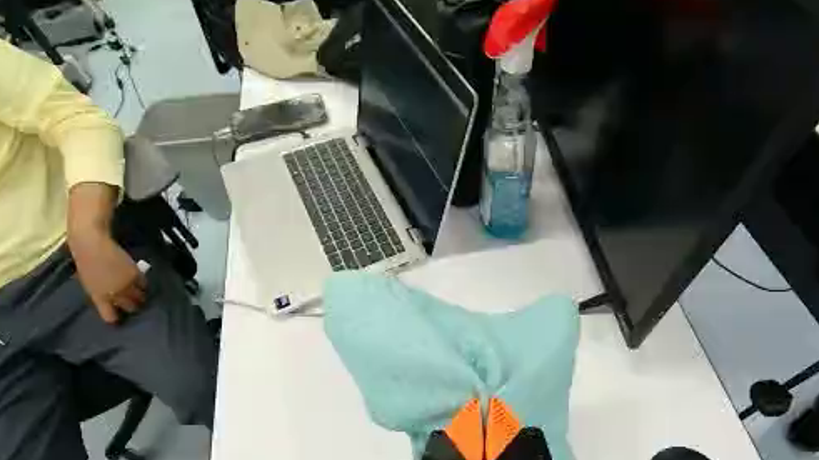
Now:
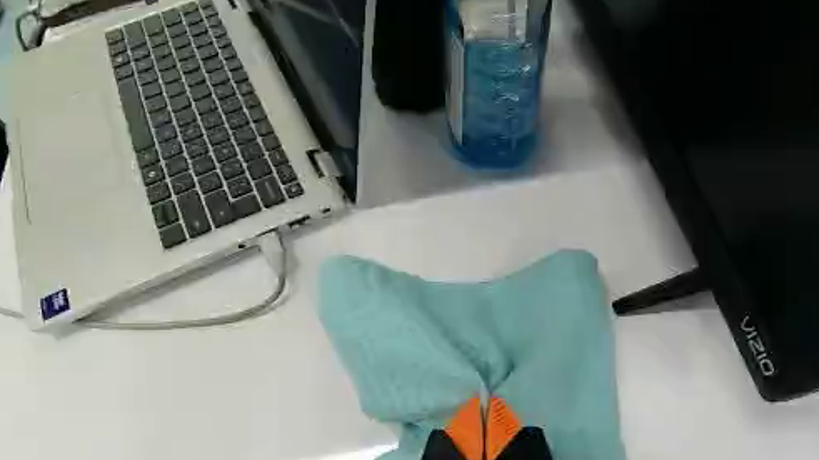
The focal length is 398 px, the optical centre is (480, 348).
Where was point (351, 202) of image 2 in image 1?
[429, 256]
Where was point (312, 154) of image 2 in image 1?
[408, 229]
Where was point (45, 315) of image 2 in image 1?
[277, 308]
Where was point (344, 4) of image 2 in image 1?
[441, 171]
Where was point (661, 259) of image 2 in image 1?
[593, 287]
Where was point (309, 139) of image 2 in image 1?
[406, 221]
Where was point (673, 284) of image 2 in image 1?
[593, 300]
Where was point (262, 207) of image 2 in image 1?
[384, 257]
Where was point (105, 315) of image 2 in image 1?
[306, 310]
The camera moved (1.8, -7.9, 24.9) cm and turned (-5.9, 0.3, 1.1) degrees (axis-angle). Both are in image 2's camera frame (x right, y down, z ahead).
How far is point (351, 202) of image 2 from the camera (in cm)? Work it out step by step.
Match in image 1: (429, 256)
Lens distortion: small
Without the rotation = (429, 256) rotated by (5.9, -0.3, -1.1) degrees = (423, 213)
Disparity in x = 423 - 351 = 72 px
Pixels from centre = 423 - 480 = -57 px
Depth = (focal length * move right - pixels from centre * move ahead) / disparity = (398 * 1.8 - (-57) * 24.9) / 72 = (716.4 - (-1419.3)) / 72 = 2135.7 / 72 = 29.7 cm
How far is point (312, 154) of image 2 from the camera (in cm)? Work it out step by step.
Match in image 1: (408, 229)
Lens distortion: small
Without the rotation = (408, 229) rotated by (5.9, -0.3, -1.1) degrees = (400, 184)
Disparity in x = 400 - 312 = 88 px
Pixels from centre = 400 - 480 = -80 px
Depth = (focal length * move right - pixels from centre * move ahead) / disparity = (398 * 1.8 - (-80) * 24.9) / 88 = (716.4 - (-1992)) / 88 = 2708.4 / 88 = 30.8 cm
